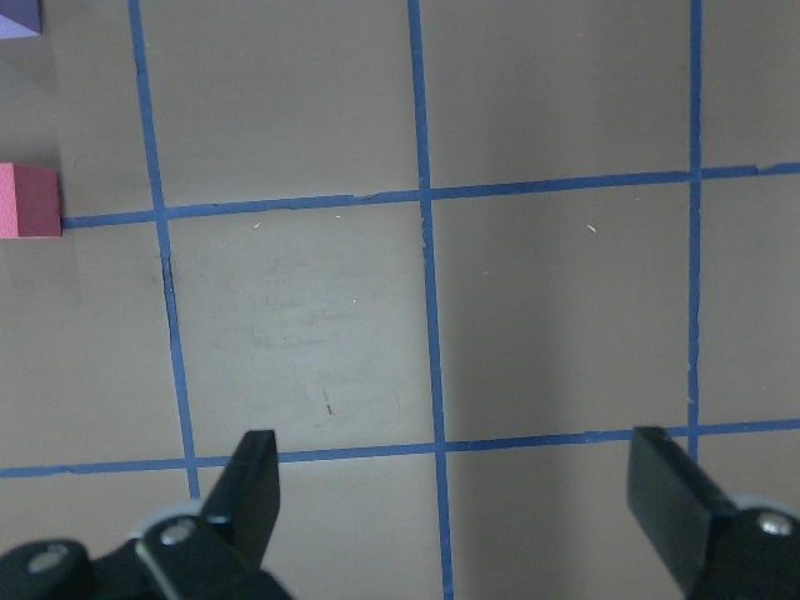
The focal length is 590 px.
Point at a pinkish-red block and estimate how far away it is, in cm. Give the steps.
Pixel: (29, 188)
Opposite edges: (30, 166), (30, 236)
Size in the image = 236 - 166 = 70 px
Physical size ≈ 5.9 cm
Depth = focal length * physical size / size in the image = 590 * 5.9 / 70 = 49.7 cm
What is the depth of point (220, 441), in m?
0.56
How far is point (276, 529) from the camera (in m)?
0.57
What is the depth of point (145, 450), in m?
0.56
